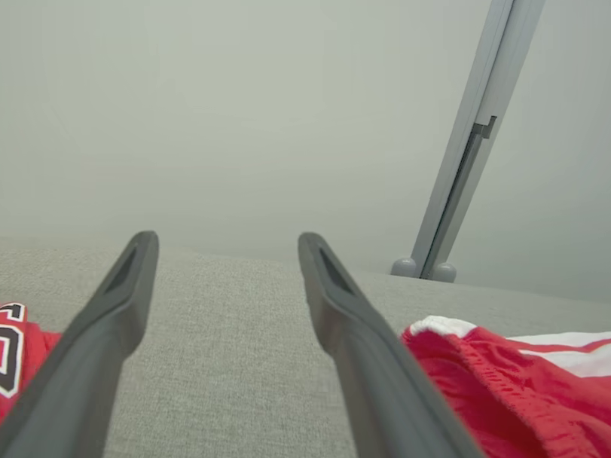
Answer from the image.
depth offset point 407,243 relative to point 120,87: 14.6 centimetres
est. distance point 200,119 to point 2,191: 41.2 centimetres
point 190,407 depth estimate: 20.7 centimetres
